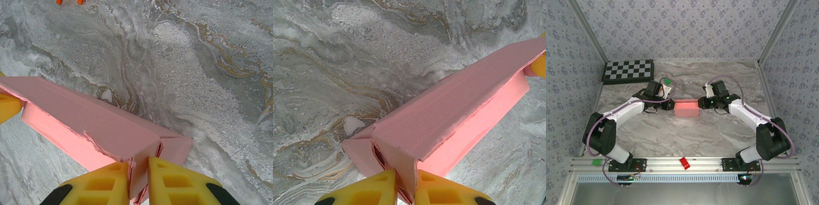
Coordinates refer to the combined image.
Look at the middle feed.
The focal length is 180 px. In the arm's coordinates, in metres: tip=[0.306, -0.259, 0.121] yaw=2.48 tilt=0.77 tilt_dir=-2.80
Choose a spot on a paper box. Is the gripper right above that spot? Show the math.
Paper box: at (445, 121)
Where the gripper would land: (373, 168)
Error right in the picture ≈ 0.006 m
Error up in the picture ≈ 0.027 m
Picture right, in the arm's axes = (cos(yaw), sin(yaw)) = (cos(2.48), sin(2.48)) = (-0.789, 0.614)
Picture up, in the arm's axes = (-sin(yaw), cos(yaw)) = (-0.614, -0.789)
Move = error right × picture right + error up × picture up = 0.006 × (-0.789, 0.614) + 0.027 × (-0.614, -0.789) = (-0.021, -0.018) m
Goal = tip + move = (0.306, -0.259) + (-0.021, -0.018) = (0.285, -0.277) m
Distance to move = √((-0.021)² + (-0.018)²) = 0.028 m
Lined up (within 0.02 m)? 0.028 ≥ 0.02, so no
